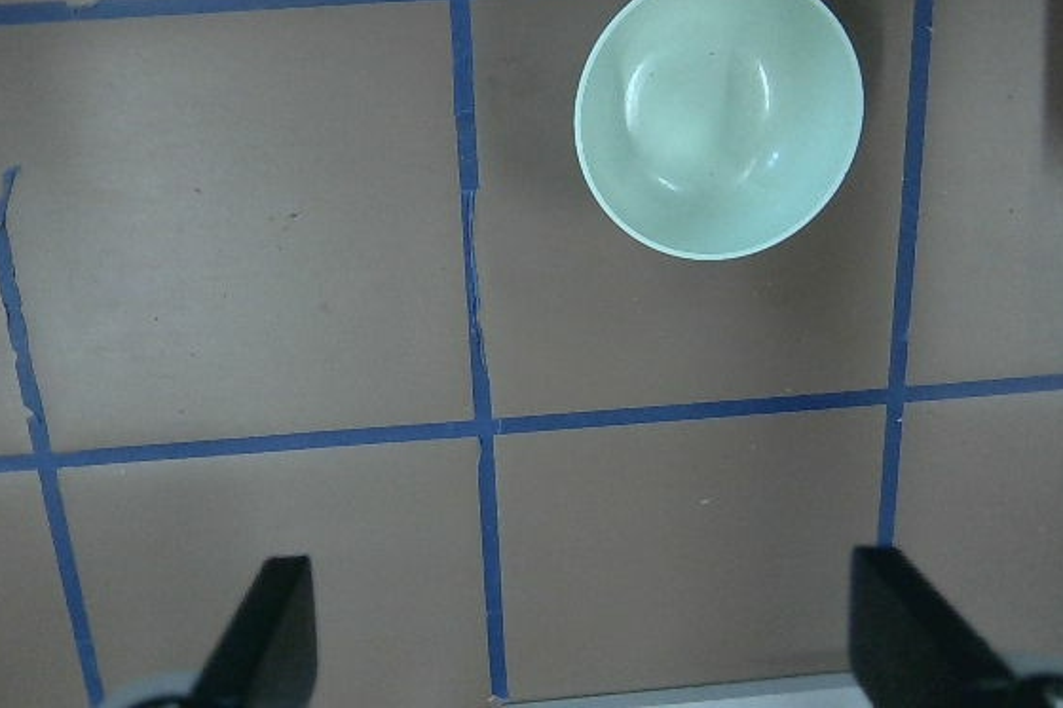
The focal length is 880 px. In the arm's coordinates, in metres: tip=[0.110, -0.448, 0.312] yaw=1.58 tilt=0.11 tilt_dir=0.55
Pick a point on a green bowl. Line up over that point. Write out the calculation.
Green bowl: pixel (720, 101)
Going straight down, the gripper lands at: (501, 241)
Error right in the image ≈ 0.114 m
Error up in the image ≈ 0.072 m
Image right, in the arm's axes = (cos(yaw), sin(yaw)) = (cos(1.58), sin(1.58)) = (-0.009, 1.000)
Image up, in the arm's axes = (-sin(yaw), cos(yaw)) = (-1.000, -0.009)
Move = error right × image right + error up × image up = 0.114 × (-0.009, 1.000) + 0.072 × (-1.000, -0.009) = (-0.073, 0.113) m
Goal = tip + move = (0.110, -0.448) + (-0.073, 0.113) = (0.037, -0.335) m
Distance to move = √((-0.073)² + 0.113²) = 0.135 m
Lined up before moving (within 0.02 m)? 0.135 ≥ 0.02, so no
